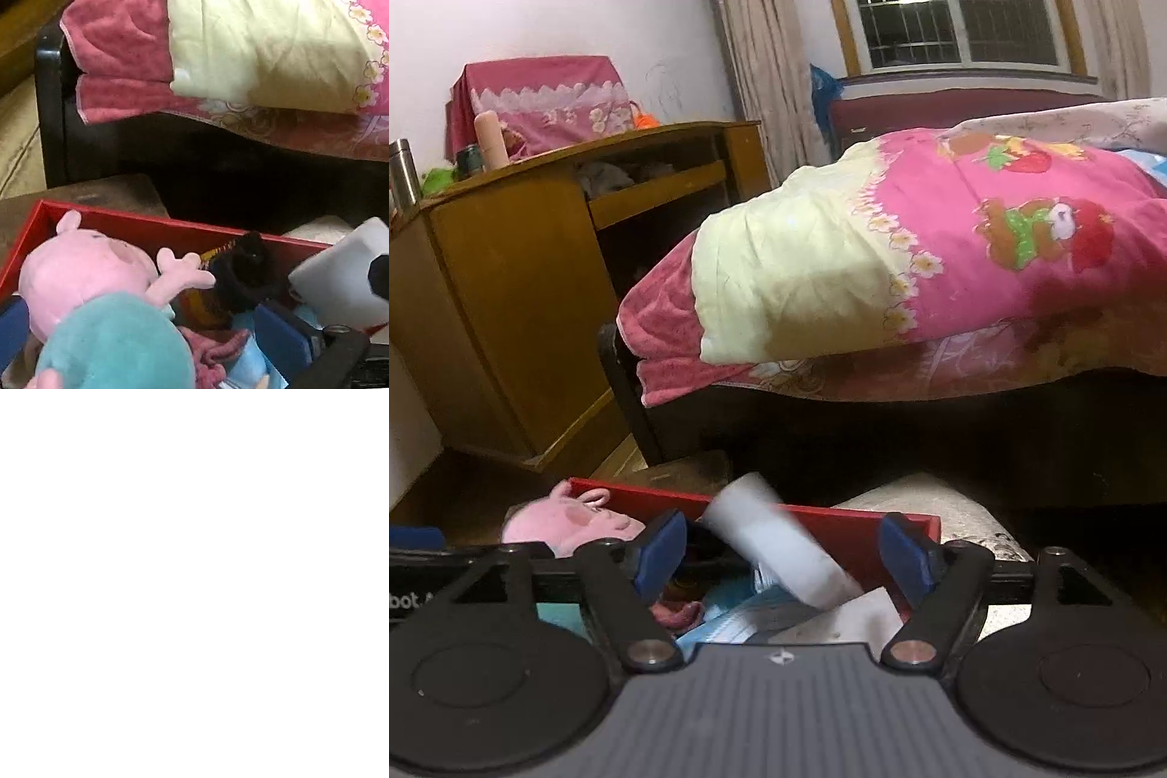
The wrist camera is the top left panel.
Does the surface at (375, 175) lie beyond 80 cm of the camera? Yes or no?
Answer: No
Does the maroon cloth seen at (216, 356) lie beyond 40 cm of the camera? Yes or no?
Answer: No
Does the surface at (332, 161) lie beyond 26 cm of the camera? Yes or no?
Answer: Yes
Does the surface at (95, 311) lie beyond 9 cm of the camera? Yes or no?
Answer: Yes
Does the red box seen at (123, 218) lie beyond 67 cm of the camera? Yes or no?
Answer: No
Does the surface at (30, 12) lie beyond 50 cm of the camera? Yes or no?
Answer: Yes
